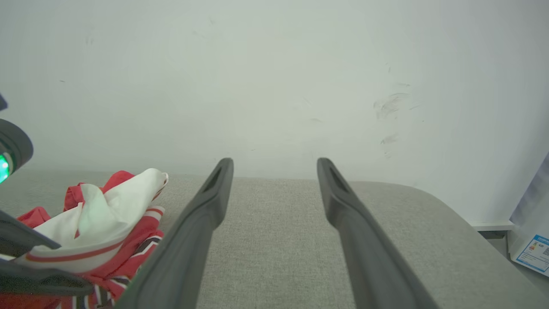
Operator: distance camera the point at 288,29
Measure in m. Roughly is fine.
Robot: Approx. 0.46 metres.
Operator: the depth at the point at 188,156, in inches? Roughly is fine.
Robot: Approx. 23 inches.
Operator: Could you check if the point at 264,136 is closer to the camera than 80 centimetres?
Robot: Yes.
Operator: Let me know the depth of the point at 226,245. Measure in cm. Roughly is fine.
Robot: Approx. 25 centimetres.
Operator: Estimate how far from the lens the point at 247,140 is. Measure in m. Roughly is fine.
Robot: Approx. 0.57 metres.
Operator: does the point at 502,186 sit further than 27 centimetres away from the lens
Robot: Yes.
